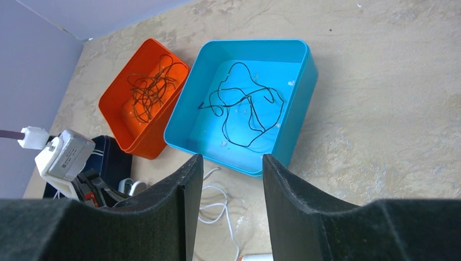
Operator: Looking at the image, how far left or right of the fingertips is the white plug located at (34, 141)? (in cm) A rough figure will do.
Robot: 19 centimetres left.
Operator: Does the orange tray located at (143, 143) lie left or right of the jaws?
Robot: Left.
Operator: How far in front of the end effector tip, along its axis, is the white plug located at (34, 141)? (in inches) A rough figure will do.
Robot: About 2 inches.
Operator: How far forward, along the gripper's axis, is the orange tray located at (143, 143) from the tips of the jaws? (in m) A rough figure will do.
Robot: About 0.16 metres.
